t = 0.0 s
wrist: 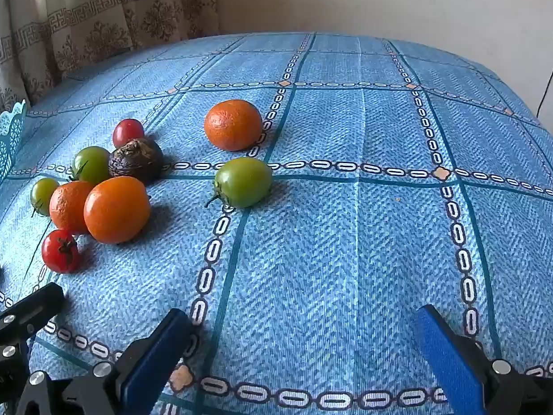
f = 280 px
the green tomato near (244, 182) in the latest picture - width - 3.0 centimetres
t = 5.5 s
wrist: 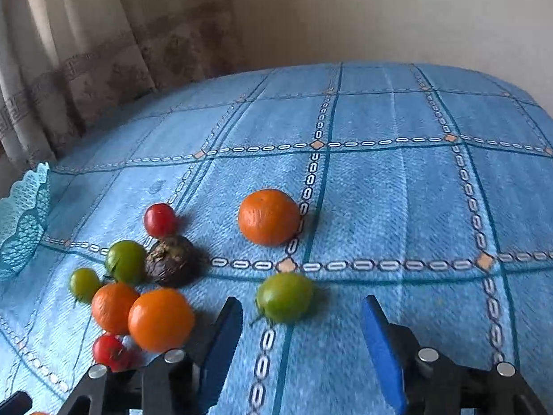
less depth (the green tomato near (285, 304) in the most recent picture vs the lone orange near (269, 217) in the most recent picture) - the green tomato
